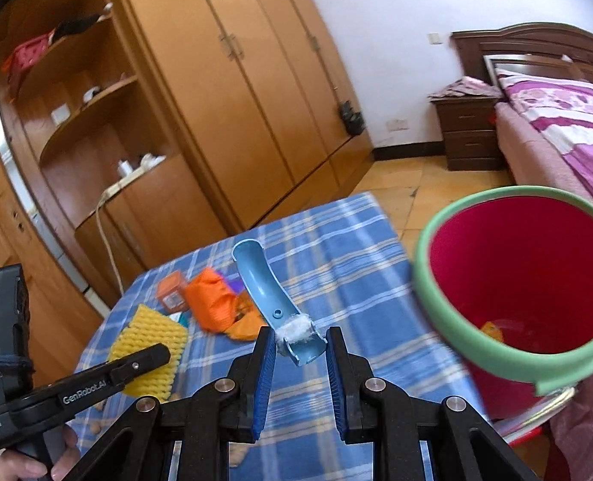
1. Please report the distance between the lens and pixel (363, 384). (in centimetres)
about 7.1 centimeters
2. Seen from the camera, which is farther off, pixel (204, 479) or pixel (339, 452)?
pixel (339, 452)
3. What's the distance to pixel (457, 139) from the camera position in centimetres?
about 143.2 centimeters
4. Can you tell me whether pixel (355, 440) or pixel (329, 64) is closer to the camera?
pixel (355, 440)
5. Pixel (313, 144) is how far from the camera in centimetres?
about 142.6 centimeters
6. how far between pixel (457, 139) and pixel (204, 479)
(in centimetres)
about 191.3 centimeters
